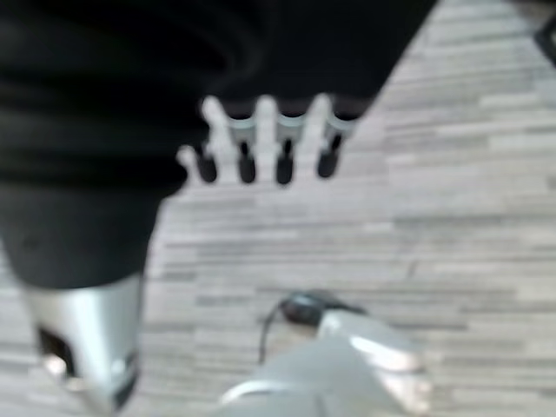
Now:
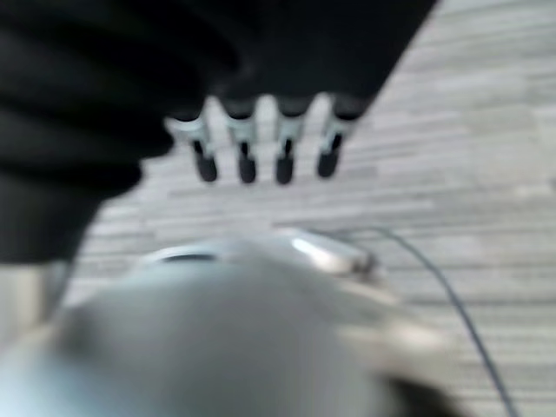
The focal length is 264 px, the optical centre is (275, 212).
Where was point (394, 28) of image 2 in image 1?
on the gripper
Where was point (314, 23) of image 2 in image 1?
on the gripper
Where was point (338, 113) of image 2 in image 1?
on the gripper
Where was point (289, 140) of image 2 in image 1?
on the gripper
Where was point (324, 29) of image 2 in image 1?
on the gripper
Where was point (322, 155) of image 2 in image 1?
on the gripper
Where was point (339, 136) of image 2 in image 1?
on the gripper
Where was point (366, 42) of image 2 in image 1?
on the gripper
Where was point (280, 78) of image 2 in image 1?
on the gripper
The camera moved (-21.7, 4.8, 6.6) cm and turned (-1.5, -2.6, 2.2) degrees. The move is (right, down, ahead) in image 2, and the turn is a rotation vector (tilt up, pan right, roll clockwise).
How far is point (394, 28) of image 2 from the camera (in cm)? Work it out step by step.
In image 1: it moves with the camera, so can't triangulate
Depth by eye: about 6.1 cm
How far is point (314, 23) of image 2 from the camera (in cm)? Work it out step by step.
In image 1: it moves with the camera, so can't triangulate
Depth by eye: about 6.0 cm
